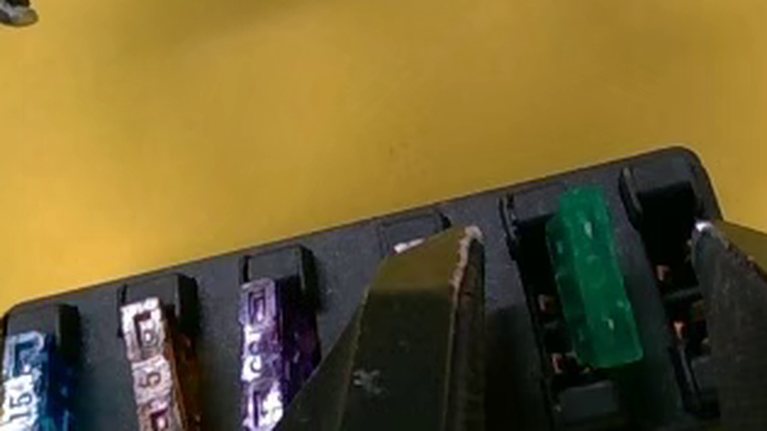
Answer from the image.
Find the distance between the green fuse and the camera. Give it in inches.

4.2 inches

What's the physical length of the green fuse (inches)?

0.9 inches

